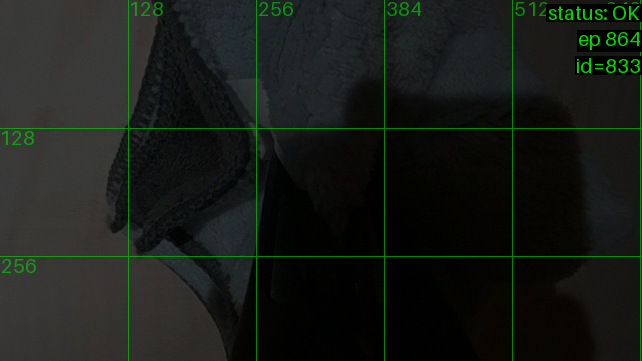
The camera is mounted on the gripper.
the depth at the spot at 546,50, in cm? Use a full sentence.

The distance from the camera to the spot at 546,50 is 20.8 centimeters.

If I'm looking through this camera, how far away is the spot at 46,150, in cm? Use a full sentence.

The spot at 46,150 lies at roughly 20.3 centimeters from the camera.

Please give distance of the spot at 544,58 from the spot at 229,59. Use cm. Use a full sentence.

The spot at 544,58 and the spot at 229,59 sit about 14.6 centimeters from each other.

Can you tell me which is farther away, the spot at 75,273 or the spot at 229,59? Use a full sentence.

Measured from the camera, the farther of the spot at 75,273 and the spot at 229,59 is the spot at 75,273.

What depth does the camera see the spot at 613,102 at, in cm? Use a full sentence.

Looking through the camera, the spot at 613,102 is about 21.0 centimeters away.

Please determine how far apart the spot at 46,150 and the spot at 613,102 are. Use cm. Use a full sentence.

Measured point to point, the spot at 46,150 and the spot at 613,102 are 24.1 centimeters apart.

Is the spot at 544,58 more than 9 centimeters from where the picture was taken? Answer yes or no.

yes

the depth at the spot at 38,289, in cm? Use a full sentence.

From the lens, the spot at 38,289 is about 20.8 centimeters away.

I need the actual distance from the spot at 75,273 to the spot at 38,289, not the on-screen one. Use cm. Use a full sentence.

Measured point to point, the spot at 75,273 and the spot at 38,289 are 1.8 centimeters apart.

